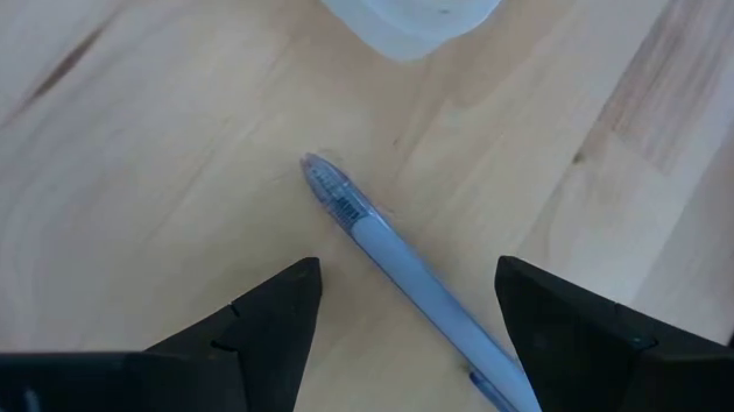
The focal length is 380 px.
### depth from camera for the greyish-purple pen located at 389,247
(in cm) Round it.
10 cm

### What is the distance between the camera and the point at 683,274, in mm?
131 mm

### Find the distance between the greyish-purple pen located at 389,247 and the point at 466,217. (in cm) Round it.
3 cm

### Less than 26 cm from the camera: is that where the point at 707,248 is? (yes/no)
yes

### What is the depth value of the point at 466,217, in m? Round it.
0.12 m

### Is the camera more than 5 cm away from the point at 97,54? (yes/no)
yes

